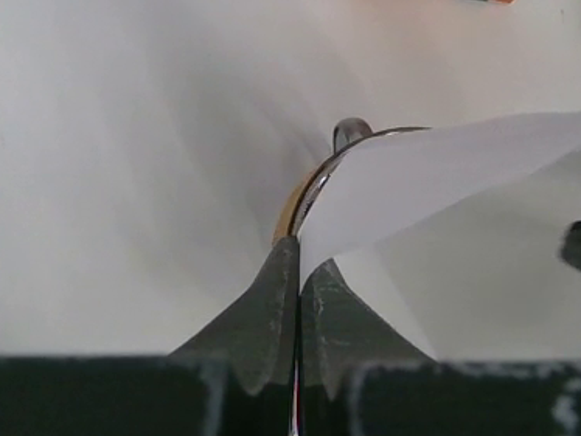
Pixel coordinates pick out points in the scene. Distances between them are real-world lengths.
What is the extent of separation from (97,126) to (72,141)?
1.9cm

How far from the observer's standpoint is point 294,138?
411 millimetres

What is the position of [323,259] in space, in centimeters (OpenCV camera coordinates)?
(0.7, 0.8, 12.6)

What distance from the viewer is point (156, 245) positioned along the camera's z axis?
0.402 metres

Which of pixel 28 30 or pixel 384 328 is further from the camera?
pixel 28 30

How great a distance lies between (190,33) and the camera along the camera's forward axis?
0.413m

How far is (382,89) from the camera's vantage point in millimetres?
416

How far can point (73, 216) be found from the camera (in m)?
0.401

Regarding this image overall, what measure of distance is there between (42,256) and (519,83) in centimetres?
34.6

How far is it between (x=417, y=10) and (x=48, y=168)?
276 millimetres

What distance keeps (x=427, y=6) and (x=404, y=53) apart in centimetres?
3.9

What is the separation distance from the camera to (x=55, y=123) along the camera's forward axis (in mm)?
405

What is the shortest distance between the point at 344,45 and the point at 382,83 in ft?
0.124

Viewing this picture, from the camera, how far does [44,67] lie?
0.407 meters

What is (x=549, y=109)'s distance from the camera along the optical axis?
1.380 ft

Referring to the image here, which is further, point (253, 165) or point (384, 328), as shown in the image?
point (253, 165)

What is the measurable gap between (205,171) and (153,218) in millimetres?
46

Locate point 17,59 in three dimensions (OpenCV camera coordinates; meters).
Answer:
(-0.184, -0.107, 0.407)

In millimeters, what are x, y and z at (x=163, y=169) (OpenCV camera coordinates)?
(-84, -33, 406)

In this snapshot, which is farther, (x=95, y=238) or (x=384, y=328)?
(x=95, y=238)

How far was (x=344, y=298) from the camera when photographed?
0.340 feet
